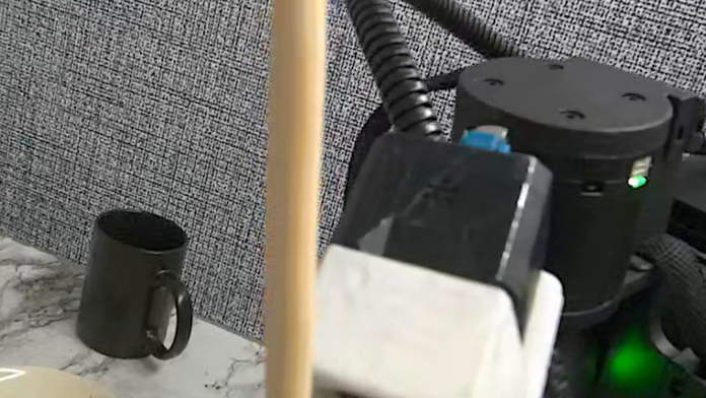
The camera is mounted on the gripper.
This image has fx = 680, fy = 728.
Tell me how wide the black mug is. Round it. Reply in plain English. Something like 3 inches.
